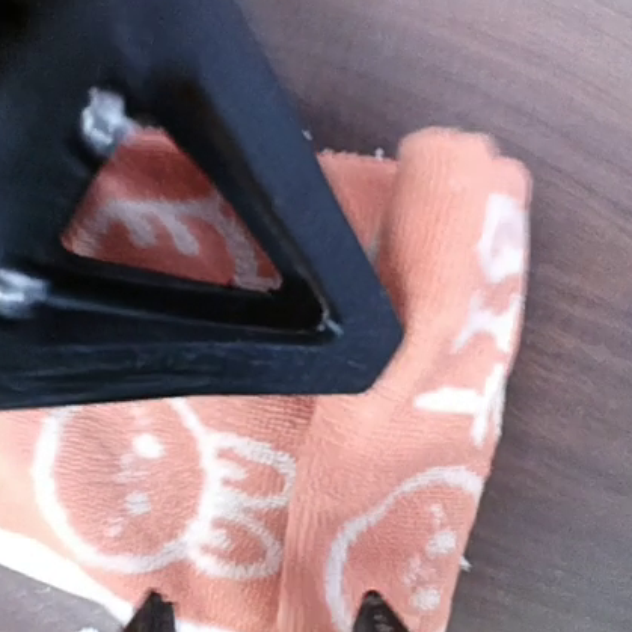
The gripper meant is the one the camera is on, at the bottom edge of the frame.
To face the orange towel located at (258, 510) head-on, the hand should translate 0.1 cm left and 0.3 cm up.
Projected onto the approach axis, the distance from the fingertips to the orange towel located at (258, 510) comes to 2.9 cm.
